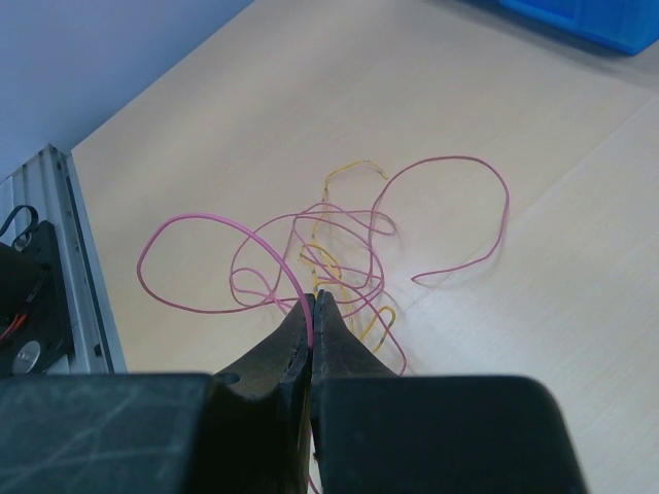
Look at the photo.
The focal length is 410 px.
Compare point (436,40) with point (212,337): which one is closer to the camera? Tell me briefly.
Point (212,337) sits closer.
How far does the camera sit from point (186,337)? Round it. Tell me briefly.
29 centimeters.
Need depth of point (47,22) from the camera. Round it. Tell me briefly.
Around 50 centimeters.
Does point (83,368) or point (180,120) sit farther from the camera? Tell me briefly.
The more distant is point (180,120).
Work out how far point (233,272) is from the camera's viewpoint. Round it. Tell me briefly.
Looks like 30 centimeters.
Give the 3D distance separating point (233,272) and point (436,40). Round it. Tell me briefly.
Around 26 centimeters, point to point.
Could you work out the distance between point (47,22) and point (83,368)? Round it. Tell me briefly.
I get 45 centimeters.
